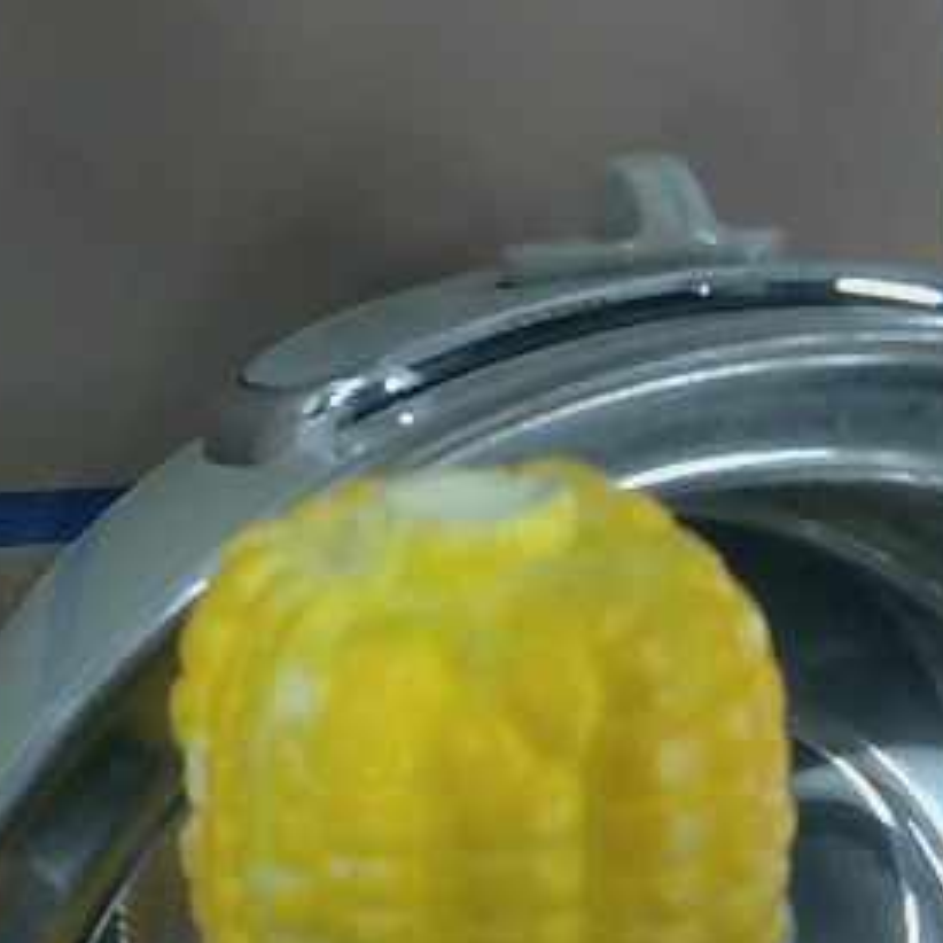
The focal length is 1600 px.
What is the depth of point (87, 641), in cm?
17.6
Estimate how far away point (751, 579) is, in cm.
25.3
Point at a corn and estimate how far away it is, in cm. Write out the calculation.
Location: (480, 696)
Endpoints: (194, 906), (784, 861)
Size in pixels = √((784 - 194)² + (906 - 861)²) = 592 px
Physical size ≈ 4.8 cm
Depth = focal length × physical size / size in pixels = 1600 × 4.8 / 592 = 13.0 cm
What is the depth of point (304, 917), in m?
0.124
